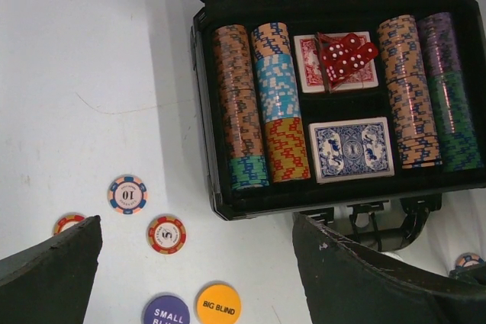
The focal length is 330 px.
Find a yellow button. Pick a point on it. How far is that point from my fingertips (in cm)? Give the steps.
Where the fingertips would meet: pixel (195, 225), depth ~ 14.9 cm
Yellow button: pixel (217, 299), depth ~ 34.6 cm
Forward = object depth - fingertip depth = 34.6 - 14.9 = 19.7 cm
Right of the fingertips ~ 2.1 cm
Down from the fingertips ~ 10.3 cm
Straight-line distance = sqrt(forward**2 + right**2 + down**2) = sqrt(19.7**2 + 2.1**2 + 10.3**2) = 22.3 cm
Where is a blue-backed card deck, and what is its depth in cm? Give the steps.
Location: (350, 142)
Opposite edges: (348, 120), (355, 178)
Apparent size = sqrt((355 - 348)**2 + (178 - 120)**2) = 58 px
Real size ~ 6.4 cm
Distance from the camera = focal length * real size / apparent size = 330 * 6.4 / 58 = 36.4 cm
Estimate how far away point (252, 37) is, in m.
0.349
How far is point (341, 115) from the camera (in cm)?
36.3
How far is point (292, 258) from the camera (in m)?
0.361
